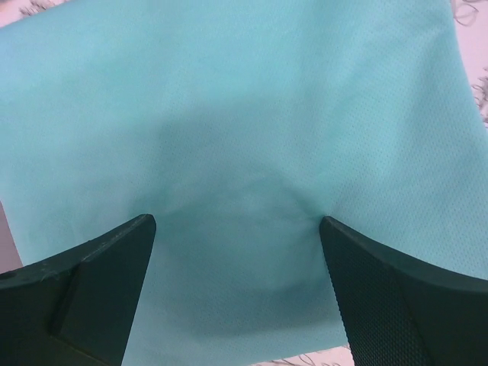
How far is the teal cloth at column 239, row 121 from the end effector fingertips in metres?

0.049m

